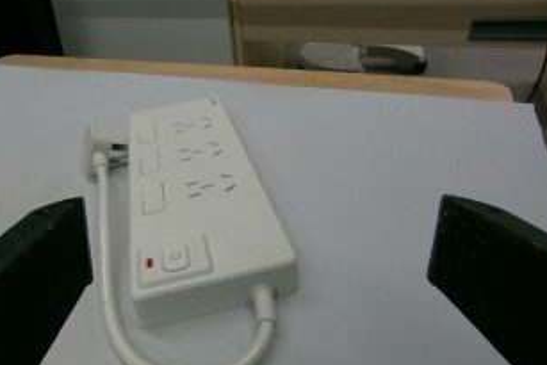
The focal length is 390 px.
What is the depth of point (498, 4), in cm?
118.3
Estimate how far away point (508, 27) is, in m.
1.203
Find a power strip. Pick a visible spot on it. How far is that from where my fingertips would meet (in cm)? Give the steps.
Where the fingertips would meet: pixel (256, 209), depth ≈ 11.2 cm
Power strip: pixel (200, 202), depth ≈ 24.1 cm
Forward = object depth - fingertip depth = 24.1 - 11.2 = 12.9 cm
Right of the fingertips ≈ -2.4 cm
Down from the fingertips ≈ 0.3 cm
Straight-line distance = √(forward² + right² + down²) = √(12.9² + (-2.4)² + 0.3²) = 13.1 cm
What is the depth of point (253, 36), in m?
1.543
